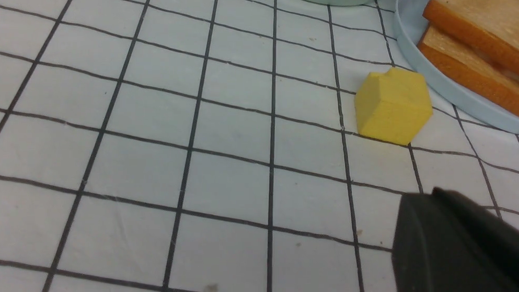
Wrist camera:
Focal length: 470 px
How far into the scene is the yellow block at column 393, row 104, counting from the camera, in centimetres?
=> 29.6 centimetres
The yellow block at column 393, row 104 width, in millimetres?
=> 53 millimetres
